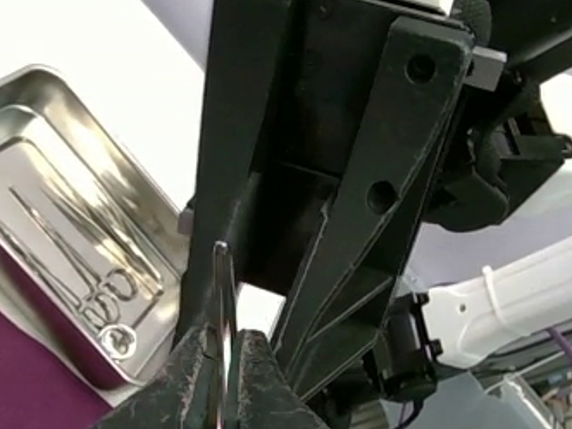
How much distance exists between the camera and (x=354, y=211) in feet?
0.588

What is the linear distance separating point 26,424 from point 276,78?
0.335 metres

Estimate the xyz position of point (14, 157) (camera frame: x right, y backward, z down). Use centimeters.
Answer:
(-21.1, -51.8, -4.4)

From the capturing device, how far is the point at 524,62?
10.37 inches

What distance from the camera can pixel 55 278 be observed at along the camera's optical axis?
49.4 centimetres

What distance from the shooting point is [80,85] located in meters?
0.619

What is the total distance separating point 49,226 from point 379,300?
36.3cm

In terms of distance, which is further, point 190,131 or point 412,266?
point 412,266

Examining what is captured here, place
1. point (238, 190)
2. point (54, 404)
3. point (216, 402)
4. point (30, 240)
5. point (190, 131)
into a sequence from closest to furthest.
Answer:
point (216, 402) < point (238, 190) < point (54, 404) < point (30, 240) < point (190, 131)

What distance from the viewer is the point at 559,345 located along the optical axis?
0.778 meters

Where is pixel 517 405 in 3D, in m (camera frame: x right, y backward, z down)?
(0.344, -1.002, 0.285)

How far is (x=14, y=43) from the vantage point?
0.578 metres

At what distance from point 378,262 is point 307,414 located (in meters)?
0.122

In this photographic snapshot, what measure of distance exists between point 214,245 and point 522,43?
143 millimetres

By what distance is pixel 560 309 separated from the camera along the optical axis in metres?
0.523

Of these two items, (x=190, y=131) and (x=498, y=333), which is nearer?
(x=498, y=333)

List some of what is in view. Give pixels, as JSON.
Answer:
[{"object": "thin steel instrument", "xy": [221, 279]}]

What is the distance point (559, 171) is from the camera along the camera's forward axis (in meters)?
0.328
